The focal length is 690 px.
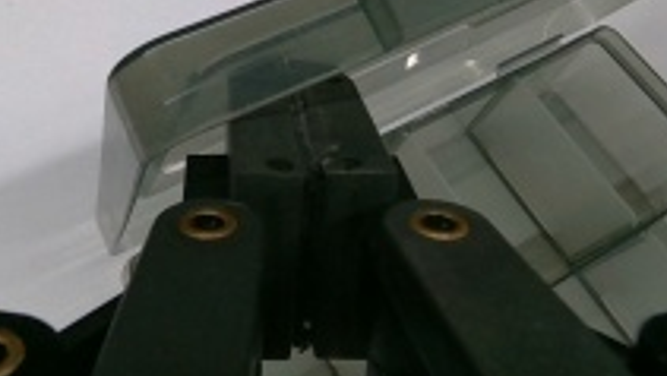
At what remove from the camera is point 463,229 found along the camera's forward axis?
80mm

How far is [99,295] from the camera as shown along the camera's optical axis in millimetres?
229

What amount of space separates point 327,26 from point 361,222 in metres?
0.031

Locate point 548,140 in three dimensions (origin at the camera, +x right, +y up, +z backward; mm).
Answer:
(73, 17, -250)

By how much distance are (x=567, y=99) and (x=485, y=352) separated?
205 millimetres

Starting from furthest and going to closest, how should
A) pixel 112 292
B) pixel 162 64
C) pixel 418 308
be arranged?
pixel 112 292
pixel 162 64
pixel 418 308

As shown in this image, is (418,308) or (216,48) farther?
(216,48)

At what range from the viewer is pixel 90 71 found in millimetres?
261

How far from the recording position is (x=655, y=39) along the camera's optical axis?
327 millimetres

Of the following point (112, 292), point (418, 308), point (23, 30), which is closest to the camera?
point (418, 308)

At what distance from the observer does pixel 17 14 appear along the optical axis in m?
0.264

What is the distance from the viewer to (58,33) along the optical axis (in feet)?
0.869

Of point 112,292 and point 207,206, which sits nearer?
point 207,206

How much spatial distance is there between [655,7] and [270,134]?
11.69 inches

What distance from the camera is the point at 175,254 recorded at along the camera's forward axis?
2.83 inches

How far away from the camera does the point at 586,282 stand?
0.264 meters

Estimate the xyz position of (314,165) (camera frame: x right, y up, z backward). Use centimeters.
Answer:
(-0.3, 0.3, -8.9)

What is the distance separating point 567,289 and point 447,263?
20.5 cm

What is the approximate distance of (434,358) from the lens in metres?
0.069

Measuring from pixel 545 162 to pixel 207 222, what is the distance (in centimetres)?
19.8

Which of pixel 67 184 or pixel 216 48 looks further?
pixel 67 184

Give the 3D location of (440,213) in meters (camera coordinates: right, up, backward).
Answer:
(0.012, -0.003, -0.082)

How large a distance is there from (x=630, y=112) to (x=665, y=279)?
0.192ft
